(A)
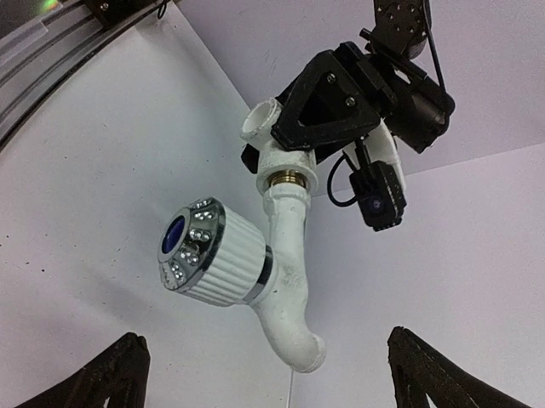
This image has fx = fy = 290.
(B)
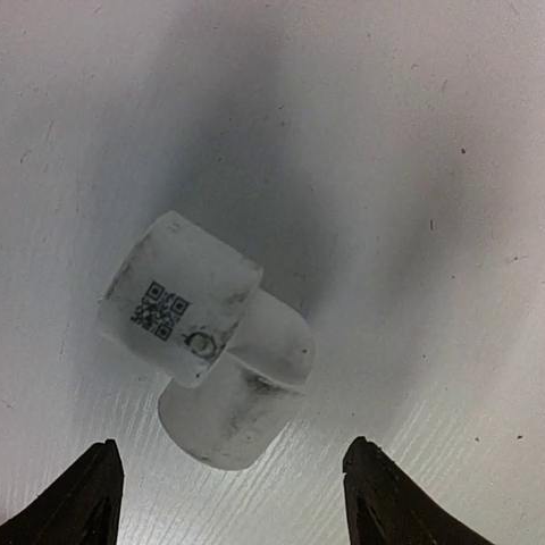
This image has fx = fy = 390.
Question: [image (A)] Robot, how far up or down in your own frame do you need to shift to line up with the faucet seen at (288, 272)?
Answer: up 0.007 m

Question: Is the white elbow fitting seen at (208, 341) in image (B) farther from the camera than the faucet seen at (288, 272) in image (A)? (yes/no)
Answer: no

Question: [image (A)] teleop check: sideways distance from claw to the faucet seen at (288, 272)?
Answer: right 0.007 m

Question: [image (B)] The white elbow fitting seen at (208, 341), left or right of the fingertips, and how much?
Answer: left 0.007 m

